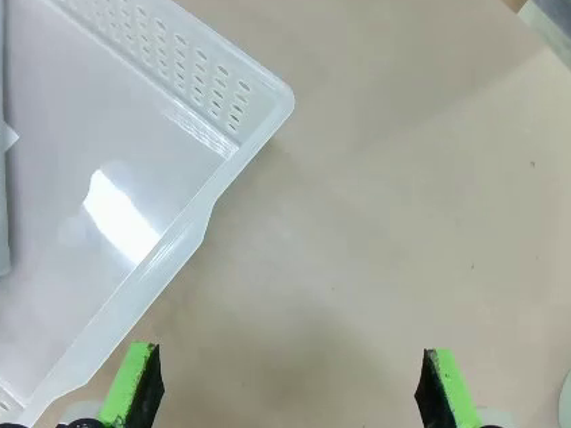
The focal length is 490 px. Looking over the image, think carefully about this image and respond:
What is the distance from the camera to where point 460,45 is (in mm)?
272

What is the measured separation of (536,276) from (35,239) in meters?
0.276

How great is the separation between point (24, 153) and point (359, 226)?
7.36 inches

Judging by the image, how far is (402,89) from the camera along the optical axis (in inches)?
10.49

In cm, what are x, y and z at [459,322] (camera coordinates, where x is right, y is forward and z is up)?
(9.2, 24.5, -5.7)

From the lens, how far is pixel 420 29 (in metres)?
0.273

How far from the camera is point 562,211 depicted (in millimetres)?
258

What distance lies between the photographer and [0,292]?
23.6 cm

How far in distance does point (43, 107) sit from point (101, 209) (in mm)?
70

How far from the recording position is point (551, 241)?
0.254m

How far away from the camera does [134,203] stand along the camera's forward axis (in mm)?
248

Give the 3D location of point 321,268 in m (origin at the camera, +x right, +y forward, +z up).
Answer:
(0.019, 0.248, -0.027)

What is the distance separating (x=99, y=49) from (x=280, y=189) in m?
0.131

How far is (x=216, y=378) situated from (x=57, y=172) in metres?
0.139

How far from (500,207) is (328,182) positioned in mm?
98

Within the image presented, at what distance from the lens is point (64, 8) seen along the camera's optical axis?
0.247 m

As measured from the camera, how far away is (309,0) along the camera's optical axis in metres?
0.274

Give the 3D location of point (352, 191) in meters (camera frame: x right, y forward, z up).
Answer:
(0.035, 0.255, 0.012)
